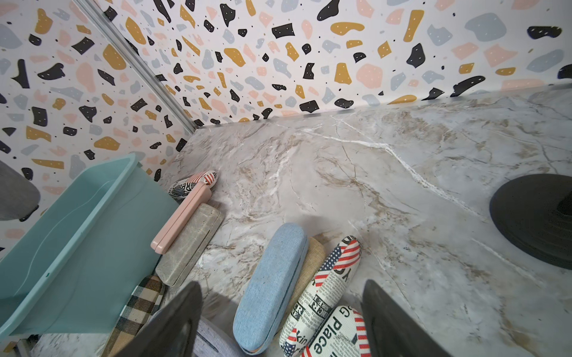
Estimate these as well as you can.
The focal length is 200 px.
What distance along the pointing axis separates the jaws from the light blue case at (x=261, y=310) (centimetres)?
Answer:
9.2
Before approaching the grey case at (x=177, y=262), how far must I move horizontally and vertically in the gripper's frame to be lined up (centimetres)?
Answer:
left 20.6, down 22.7
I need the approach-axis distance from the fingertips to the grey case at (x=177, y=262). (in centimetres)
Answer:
21.8
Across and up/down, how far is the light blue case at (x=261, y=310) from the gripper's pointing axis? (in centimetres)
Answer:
left 2.7, down 16.3
